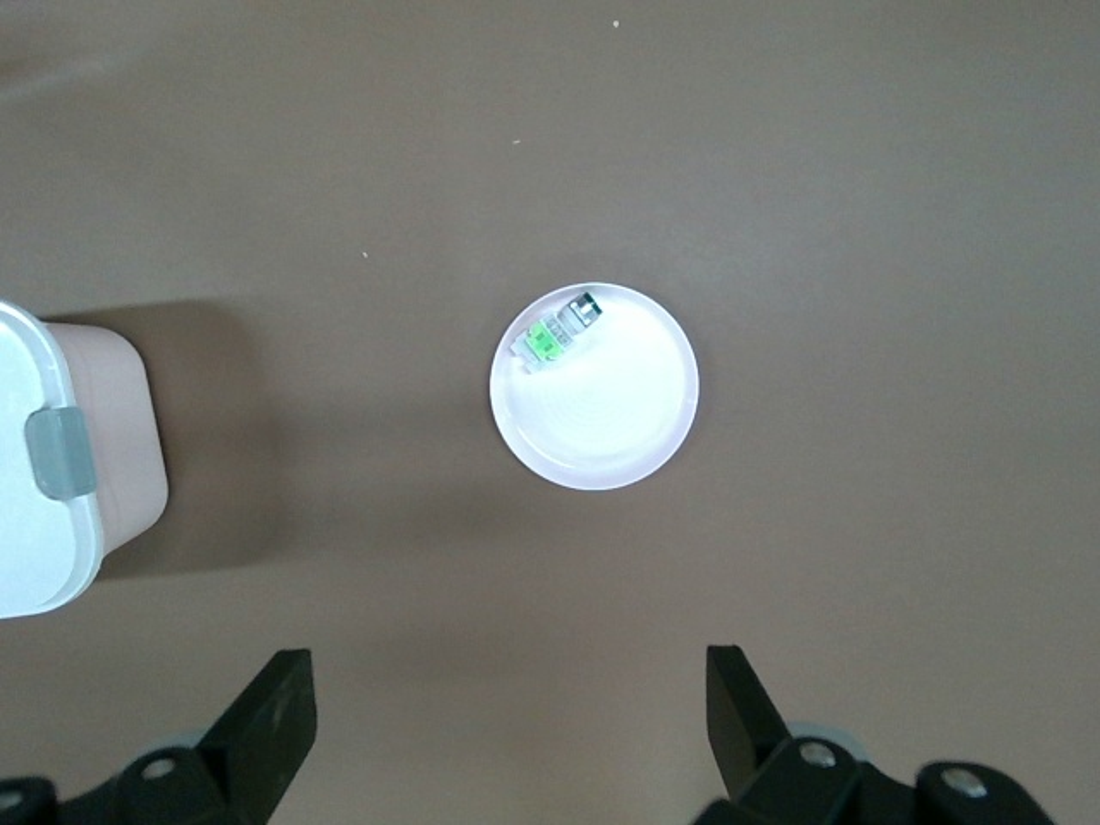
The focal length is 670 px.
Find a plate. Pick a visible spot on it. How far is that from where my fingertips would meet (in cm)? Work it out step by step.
Where the fingertips would meet: pixel (509, 657), depth ≈ 16.4 cm
Plate: pixel (597, 420), depth ≈ 60.7 cm
Forward = object depth - fingertip depth = 60.7 - 16.4 = 44.3 cm
Right of the fingertips ≈ 5.0 cm
Down from the fingertips ≈ -5.5 cm
Total distance = sqrt(forward^2 + right^2 + down^2) = sqrt(44.3^2 + 5.0^2 + (-5.5)^2) = 44.9 cm
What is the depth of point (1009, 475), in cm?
60.2
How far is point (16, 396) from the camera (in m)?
0.465
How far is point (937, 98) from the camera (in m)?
0.559
